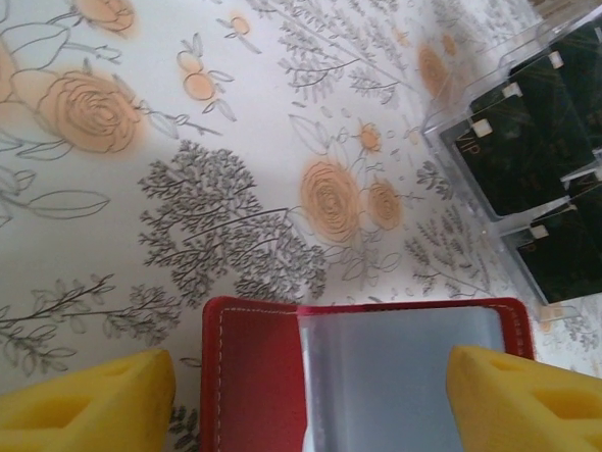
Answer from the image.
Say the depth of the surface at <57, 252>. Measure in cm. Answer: roughly 10.9 cm
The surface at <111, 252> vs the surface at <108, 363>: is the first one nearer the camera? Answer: no
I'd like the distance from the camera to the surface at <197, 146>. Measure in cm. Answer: roughly 14.6 cm
